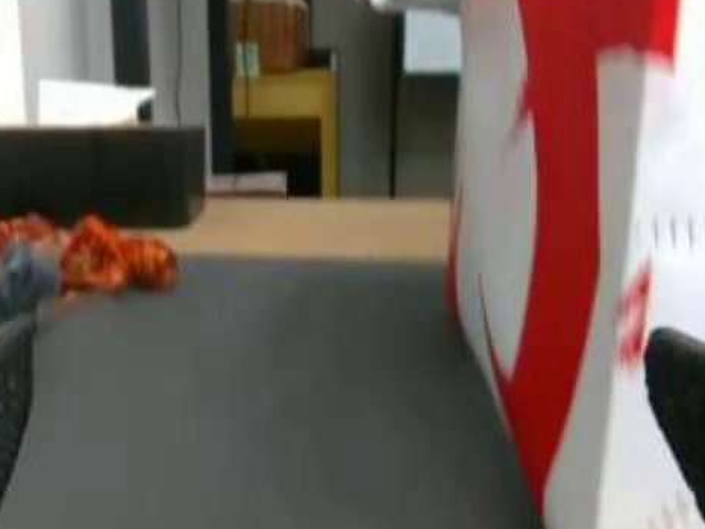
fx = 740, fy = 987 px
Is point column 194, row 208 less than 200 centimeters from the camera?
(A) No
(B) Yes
B
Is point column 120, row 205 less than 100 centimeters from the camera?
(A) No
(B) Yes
B
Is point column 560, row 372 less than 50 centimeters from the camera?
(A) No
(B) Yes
B
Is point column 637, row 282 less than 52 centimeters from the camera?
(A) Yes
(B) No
A
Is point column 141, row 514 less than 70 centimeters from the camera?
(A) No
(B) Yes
B
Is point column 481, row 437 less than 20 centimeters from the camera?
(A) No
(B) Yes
A
